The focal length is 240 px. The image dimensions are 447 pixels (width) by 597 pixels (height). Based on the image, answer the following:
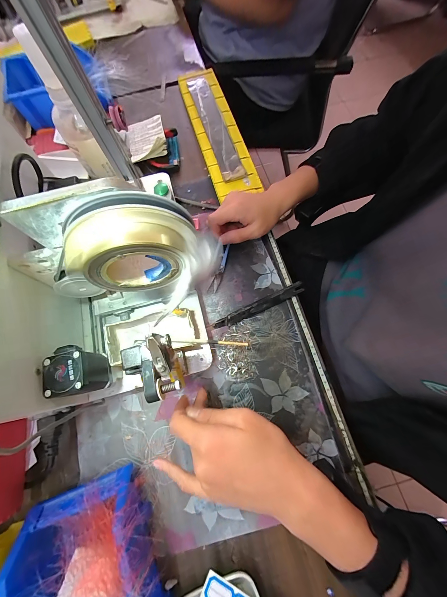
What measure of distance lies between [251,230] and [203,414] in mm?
258

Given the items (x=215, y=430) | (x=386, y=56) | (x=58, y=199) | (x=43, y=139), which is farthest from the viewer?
(x=386, y=56)

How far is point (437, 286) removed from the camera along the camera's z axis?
0.254m

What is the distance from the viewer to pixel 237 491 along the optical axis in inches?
7.89

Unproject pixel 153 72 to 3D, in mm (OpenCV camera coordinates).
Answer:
(-151, -491, 518)

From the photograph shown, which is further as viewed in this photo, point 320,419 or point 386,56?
point 386,56

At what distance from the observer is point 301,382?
1.090ft

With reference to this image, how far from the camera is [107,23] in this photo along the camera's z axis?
0.539 meters

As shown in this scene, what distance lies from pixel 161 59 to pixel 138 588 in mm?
858

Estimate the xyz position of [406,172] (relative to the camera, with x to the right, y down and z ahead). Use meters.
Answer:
(0.212, -0.145, 0.276)

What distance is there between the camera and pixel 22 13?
200mm

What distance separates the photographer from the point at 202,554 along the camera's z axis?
0.931ft

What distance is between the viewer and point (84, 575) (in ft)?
0.769

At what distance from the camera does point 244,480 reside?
19.8cm

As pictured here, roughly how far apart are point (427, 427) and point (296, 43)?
0.844 meters

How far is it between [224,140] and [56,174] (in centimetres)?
31.9

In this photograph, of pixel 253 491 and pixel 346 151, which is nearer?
pixel 253 491

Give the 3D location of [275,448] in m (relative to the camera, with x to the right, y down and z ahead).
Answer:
(0.047, 0.134, 0.213)

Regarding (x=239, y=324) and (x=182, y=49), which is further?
(x=182, y=49)

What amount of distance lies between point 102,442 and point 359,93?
2139mm

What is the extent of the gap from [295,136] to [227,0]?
0.357 m

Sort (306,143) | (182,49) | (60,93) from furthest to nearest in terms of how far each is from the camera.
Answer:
(306,143) → (182,49) → (60,93)

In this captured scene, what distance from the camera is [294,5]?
20.30 inches
